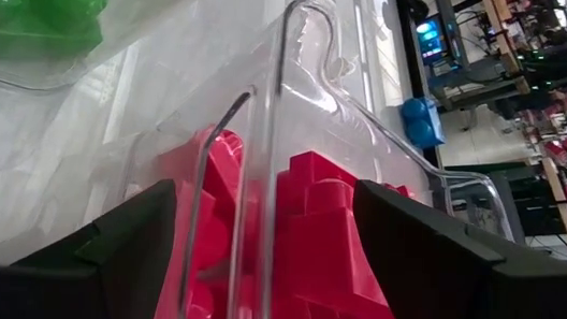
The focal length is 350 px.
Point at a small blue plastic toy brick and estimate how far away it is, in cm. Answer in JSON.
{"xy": [418, 111], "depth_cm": 47.5}
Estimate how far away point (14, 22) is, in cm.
13.2
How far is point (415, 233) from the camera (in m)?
0.076
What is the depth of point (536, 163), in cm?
261.2
